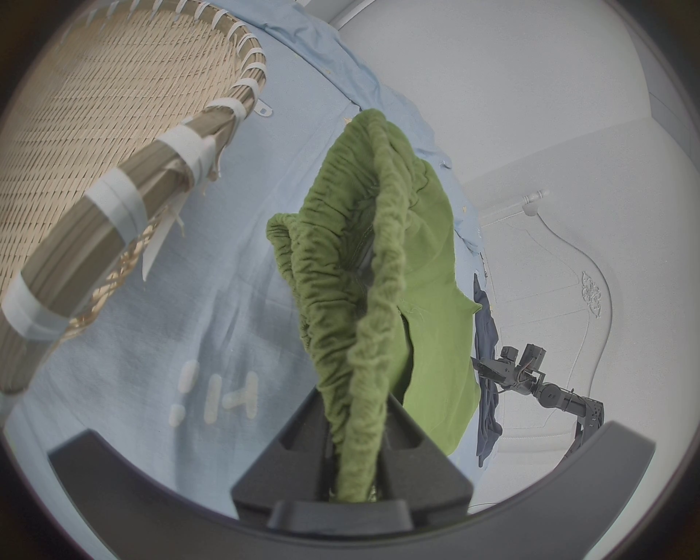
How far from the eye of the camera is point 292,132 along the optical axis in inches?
6.46

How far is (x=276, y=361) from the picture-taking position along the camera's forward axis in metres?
0.105

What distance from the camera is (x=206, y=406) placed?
0.070m

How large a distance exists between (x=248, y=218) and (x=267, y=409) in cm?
12.0

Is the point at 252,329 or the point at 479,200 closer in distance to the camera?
the point at 252,329

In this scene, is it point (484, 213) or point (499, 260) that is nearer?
point (499, 260)

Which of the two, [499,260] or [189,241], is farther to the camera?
[499,260]

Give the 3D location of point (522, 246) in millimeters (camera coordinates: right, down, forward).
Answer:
(996, -194, 842)

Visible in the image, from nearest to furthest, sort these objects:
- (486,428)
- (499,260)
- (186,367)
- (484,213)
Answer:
(186,367) → (486,428) → (499,260) → (484,213)

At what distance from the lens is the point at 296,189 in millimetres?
151

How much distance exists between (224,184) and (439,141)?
5.354ft

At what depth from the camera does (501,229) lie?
0.981 metres

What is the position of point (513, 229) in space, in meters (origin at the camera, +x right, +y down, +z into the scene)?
(1.007, -0.312, 0.913)

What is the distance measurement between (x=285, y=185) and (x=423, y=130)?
62.5 cm

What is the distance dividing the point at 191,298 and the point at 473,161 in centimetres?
189.5

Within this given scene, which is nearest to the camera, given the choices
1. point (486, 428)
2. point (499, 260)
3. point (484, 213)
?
point (486, 428)

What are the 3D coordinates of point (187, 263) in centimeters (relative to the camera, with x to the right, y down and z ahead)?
(-8.6, -0.9, 8.1)

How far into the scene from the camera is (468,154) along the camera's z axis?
1.198 m

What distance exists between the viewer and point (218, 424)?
2.77 inches

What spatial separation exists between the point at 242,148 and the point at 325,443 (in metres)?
0.190

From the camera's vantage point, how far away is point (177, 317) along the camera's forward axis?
2.83 inches

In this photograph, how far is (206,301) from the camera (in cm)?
8.5

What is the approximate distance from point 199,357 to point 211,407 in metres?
0.027
